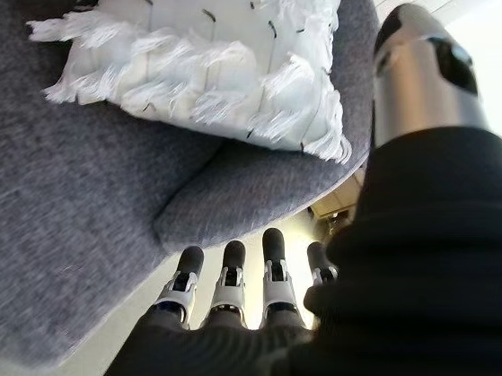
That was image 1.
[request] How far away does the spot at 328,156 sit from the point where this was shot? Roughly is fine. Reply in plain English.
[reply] Measured from the camera, the spot at 328,156 is 0.38 m away.
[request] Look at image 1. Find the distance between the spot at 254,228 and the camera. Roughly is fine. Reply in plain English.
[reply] The z-distance from the camera to the spot at 254,228 is 0.38 m.
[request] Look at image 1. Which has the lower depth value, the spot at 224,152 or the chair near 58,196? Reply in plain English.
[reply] Out of the spot at 224,152 and the chair near 58,196, closest to the camera is the chair near 58,196.
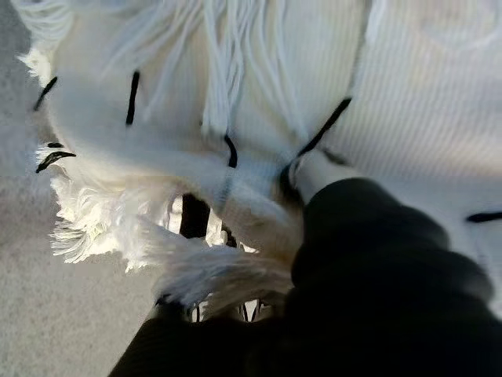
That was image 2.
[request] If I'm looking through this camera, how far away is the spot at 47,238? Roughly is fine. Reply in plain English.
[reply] In this image, the depth of the spot at 47,238 is roughly 0.25 m.
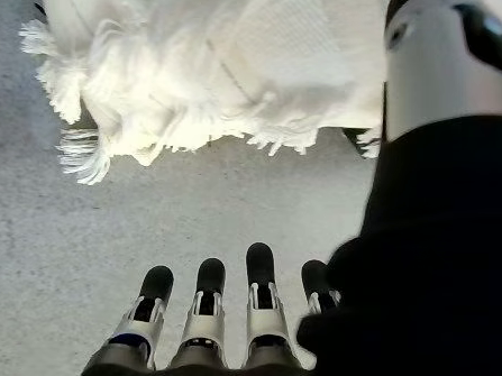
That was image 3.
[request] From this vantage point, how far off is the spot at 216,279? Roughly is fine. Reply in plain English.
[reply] Looking through the camera, the spot at 216,279 is about 0.14 m away.
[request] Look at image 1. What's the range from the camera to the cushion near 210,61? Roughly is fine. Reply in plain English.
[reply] The estimated depth of the cushion near 210,61 from the camera is 0.34 m.
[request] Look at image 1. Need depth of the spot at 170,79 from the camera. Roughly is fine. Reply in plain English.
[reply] The range from the camera to the spot at 170,79 is 0.36 m.
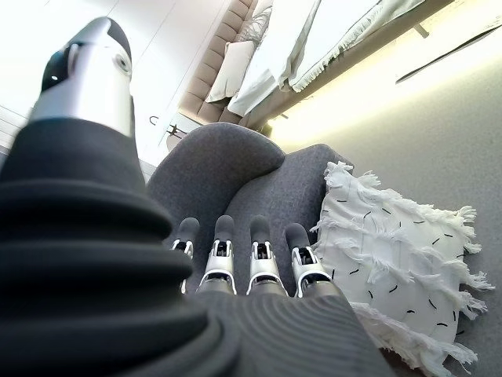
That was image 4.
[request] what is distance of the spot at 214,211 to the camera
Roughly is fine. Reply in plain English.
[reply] Along the camera's viewing axis, the spot at 214,211 is 1.17 m out.
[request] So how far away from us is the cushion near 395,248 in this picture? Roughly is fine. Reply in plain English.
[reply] Along the camera's viewing axis, the cushion near 395,248 is 0.54 m out.
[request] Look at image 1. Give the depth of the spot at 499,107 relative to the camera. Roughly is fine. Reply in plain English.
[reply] In camera coordinates, the spot at 499,107 has a depth of 1.42 m.
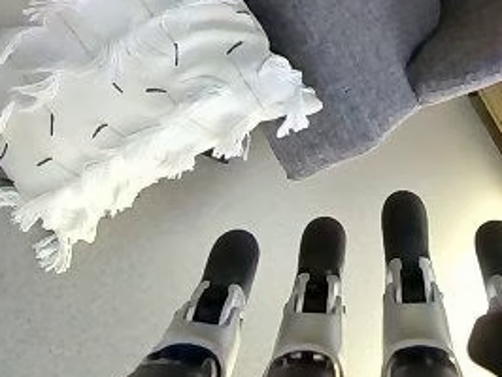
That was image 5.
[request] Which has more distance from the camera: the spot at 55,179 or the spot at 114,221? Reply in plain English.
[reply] Between the spot at 114,221 and the spot at 55,179, the object deeper in the scene is the spot at 114,221.
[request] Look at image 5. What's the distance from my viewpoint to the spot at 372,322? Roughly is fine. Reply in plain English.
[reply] The spot at 372,322 lies at roughly 1.21 m from the camera.
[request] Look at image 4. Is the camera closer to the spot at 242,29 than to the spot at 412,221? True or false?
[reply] false
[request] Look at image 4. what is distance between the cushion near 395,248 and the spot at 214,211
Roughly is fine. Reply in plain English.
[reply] The distance separating the cushion near 395,248 and the spot at 214,211 is roughly 0.77 m.
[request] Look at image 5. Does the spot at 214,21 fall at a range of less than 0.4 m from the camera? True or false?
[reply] false
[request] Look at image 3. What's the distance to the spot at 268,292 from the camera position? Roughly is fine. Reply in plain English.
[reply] By my estimate, the spot at 268,292 is 0.12 m from the camera.
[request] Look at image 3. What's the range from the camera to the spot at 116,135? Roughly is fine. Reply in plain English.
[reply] The camera is separated from the spot at 116,135 by 0.25 m.
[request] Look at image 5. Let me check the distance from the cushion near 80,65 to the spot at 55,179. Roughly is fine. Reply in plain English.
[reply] From the cushion near 80,65 to the spot at 55,179 it is 0.15 m.
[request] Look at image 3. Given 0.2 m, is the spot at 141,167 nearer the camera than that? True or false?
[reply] false
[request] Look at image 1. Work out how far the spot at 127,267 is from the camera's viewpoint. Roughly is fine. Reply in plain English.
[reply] From where the picture was taken, the spot at 127,267 is about 0.35 m away.
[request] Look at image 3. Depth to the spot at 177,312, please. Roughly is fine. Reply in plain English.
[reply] The spot at 177,312 is at a depth of 0.32 m.
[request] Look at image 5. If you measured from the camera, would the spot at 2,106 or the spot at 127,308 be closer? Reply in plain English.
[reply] Between the spot at 127,308 and the spot at 2,106, the nearer to the camera turns out to be the spot at 2,106.
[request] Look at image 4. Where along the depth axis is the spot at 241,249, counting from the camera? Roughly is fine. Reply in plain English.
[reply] The z-distance from the camera to the spot at 241,249 is 0.82 m.
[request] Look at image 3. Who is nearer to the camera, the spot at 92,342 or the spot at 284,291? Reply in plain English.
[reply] Of the spot at 92,342 and the spot at 284,291, the camera is closer to the spot at 92,342.
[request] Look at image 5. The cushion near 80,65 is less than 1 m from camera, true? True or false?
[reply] true
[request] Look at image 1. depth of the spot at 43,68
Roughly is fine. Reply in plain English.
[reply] The camera sees the spot at 43,68 at a depth of 0.33 m.
